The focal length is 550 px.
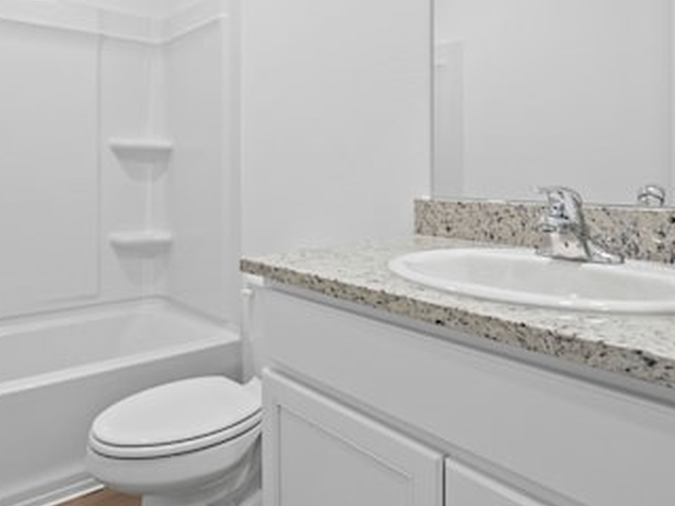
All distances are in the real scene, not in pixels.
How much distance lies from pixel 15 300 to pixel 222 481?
4.37 ft

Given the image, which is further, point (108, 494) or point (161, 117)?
point (161, 117)

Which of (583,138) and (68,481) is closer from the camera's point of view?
(583,138)

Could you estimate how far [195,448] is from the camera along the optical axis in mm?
1500

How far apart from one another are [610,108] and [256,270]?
2.69 ft

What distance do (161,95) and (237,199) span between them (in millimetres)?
864

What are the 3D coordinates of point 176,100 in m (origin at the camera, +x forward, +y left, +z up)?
(2.56, 0.79, 0.75)

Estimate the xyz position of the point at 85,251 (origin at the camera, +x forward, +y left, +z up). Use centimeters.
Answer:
(252, 118, 1)

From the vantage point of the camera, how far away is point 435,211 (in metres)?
1.48

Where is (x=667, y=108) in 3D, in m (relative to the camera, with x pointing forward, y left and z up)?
(1.10, -0.65, 0.29)

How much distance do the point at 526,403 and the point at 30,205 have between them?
2.30 m

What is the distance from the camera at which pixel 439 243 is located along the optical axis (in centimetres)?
137

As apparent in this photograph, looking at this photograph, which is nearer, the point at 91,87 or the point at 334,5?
the point at 334,5

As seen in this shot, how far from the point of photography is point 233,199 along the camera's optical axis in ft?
7.38

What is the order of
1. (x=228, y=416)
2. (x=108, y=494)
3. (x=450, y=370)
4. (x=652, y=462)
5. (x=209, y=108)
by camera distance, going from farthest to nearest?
(x=209, y=108) → (x=108, y=494) → (x=228, y=416) → (x=450, y=370) → (x=652, y=462)

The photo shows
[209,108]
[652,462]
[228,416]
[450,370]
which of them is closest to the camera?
[652,462]

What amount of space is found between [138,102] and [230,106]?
71 centimetres

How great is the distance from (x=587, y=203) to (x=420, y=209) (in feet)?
1.41

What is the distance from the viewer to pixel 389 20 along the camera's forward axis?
61.1 inches

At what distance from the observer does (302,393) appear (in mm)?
1070

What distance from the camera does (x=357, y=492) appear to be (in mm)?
984

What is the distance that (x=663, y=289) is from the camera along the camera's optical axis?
37.5 inches

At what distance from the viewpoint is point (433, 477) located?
0.84 metres
